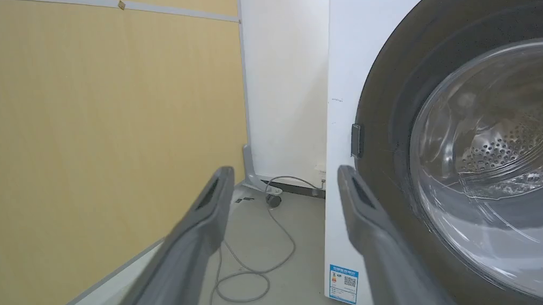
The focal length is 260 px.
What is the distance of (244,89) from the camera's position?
45.28 inches

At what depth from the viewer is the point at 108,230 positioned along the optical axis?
2.377 feet

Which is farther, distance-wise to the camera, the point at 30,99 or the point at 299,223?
the point at 299,223

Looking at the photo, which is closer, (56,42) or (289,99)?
(56,42)

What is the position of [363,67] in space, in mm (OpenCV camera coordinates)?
(155, -145, 436)

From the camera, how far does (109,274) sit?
0.741m

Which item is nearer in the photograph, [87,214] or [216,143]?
[87,214]

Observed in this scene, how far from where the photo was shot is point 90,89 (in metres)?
0.627

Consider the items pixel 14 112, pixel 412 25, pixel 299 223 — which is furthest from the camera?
pixel 299 223

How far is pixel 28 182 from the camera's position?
54.8 centimetres

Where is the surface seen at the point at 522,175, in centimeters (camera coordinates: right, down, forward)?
(43.9, 4.0, 41.2)

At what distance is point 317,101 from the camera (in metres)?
1.047

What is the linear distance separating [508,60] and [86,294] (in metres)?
1.037

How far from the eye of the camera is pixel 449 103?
1.376 feet

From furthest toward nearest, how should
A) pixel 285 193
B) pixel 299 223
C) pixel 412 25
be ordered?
pixel 285 193
pixel 299 223
pixel 412 25

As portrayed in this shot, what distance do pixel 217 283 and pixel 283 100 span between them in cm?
72.8

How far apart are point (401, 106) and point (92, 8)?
2.239 ft

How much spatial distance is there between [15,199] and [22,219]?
48 millimetres

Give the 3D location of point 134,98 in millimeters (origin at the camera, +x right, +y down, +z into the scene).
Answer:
(-367, -145, 727)

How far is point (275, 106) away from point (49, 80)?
75.3cm

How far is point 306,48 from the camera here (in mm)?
994

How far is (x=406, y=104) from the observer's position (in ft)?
1.375

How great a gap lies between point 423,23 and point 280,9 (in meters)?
0.751
